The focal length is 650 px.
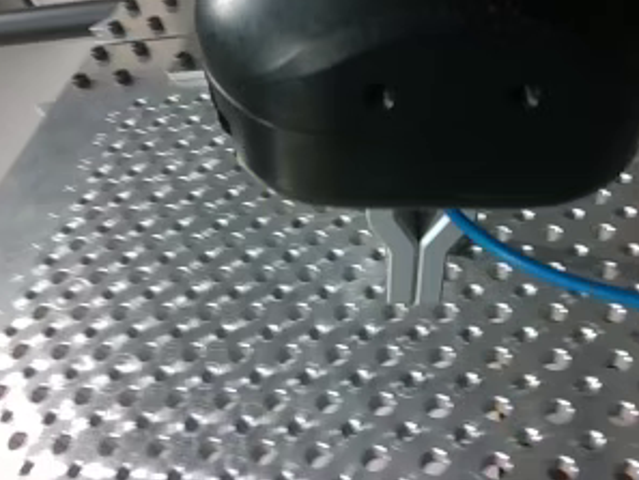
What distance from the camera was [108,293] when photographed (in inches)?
11.89

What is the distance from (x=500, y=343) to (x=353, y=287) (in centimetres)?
6.5

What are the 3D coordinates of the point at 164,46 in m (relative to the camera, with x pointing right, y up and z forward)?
(-0.100, 0.126, 0.439)

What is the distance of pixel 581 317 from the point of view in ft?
0.77

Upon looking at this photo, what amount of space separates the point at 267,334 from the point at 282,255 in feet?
0.13

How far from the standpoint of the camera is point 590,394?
8.50 inches

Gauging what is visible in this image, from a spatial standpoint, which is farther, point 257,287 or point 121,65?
point 121,65

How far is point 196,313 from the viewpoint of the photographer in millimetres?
281

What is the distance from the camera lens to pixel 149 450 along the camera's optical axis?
243 mm

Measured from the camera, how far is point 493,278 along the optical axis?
0.26 m

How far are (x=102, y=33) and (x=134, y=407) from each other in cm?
30.8

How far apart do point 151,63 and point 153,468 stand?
27.6 cm

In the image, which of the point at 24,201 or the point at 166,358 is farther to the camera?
the point at 24,201

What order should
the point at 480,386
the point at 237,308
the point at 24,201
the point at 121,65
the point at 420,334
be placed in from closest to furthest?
the point at 480,386 → the point at 420,334 → the point at 237,308 → the point at 24,201 → the point at 121,65

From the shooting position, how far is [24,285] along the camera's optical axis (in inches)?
12.52

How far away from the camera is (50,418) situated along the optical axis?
26.3cm

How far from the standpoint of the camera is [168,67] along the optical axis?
1.376ft

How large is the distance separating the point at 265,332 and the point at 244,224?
6.3cm

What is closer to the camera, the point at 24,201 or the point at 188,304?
the point at 188,304

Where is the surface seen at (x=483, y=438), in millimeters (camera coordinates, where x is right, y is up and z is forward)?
(55, -67, 215)

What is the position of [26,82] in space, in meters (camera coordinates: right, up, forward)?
(-0.812, 0.436, 1.904)

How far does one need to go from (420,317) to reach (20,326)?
17.9 centimetres

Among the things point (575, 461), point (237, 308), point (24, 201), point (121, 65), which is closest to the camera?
point (575, 461)
